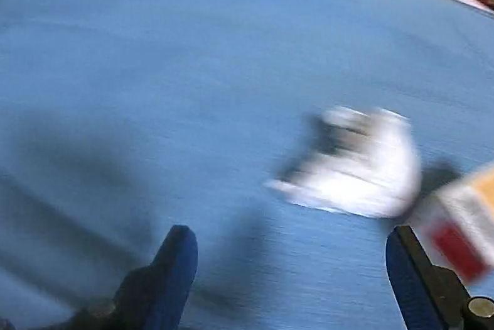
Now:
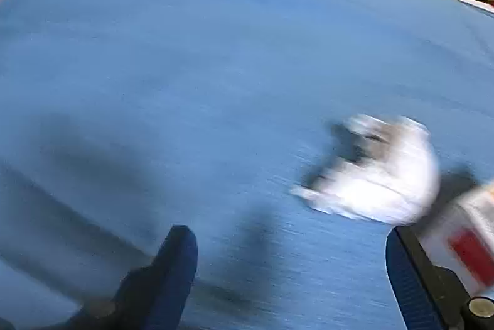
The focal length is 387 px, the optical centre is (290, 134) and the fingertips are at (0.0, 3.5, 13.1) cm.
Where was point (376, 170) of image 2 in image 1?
[353, 163]
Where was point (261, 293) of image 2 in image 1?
[240, 289]
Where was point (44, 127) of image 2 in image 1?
[24, 122]
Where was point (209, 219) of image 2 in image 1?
[186, 213]
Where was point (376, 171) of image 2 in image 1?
[354, 163]
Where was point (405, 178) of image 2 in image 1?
[385, 171]
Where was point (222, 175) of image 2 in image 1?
[198, 169]
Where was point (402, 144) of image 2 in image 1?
[381, 136]
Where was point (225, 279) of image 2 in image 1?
[205, 275]
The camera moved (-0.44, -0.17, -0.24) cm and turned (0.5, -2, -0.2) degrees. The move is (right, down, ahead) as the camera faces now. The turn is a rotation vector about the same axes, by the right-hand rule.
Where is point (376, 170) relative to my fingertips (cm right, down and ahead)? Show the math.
Match in image 1: (353, 163)
Lens distortion: small
With the camera's turn undone = (353, 163) rotated by (-0.5, 2, 0.2) degrees = (367, 167)
Shift in x = 367 - 376 = -9 px, too small to triangulate
Estimated depth ≈ 17.2 cm
Right of the camera = (x - centre x) * depth / focal length = (376 - 290) * 17.2 / 387 = 3.8 cm
Down from the camera = (y - centre y) * depth / focal length = (170 - 134) * 17.2 / 387 = 1.6 cm
Offset = (right, down, depth) - fingertips = (3.8, 1.6, 17.2) - (0.0, 3.5, 13.1) = (3.8, -1.9, 4.1) cm
Between the fingers? no
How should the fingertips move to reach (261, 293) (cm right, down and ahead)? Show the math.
Match in image 1: (240, 289)
Lens distortion: too large to triangulate
Estimated depth ≈ 16.4 cm
Right of the camera ≈ -1.3 cm
Down from the camera ≈ 7.2 cm
Offset = (right, down, depth) - fingertips = (-1.3, 7.2, 16.4) - (0.0, 3.5, 13.1) = (-1.3, 3.7, 3.3) cm
Between the fingers? no
